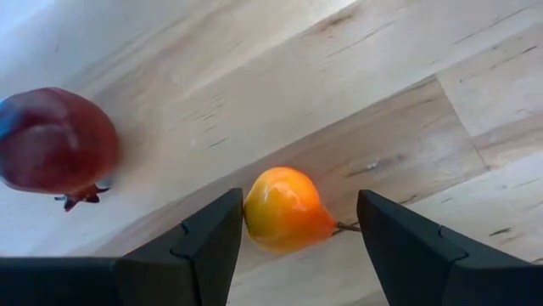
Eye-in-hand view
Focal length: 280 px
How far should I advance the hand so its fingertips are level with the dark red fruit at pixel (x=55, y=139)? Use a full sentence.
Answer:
Projected onto the approach axis, the distance from the fingertips to the dark red fruit at pixel (x=55, y=139) comes to 1.1 centimetres.
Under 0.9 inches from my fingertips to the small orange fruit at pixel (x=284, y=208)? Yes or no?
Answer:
yes
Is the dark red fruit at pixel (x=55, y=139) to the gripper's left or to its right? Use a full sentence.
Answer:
Horizontally, the dark red fruit at pixel (x=55, y=139) is offset from the gripper to the left.
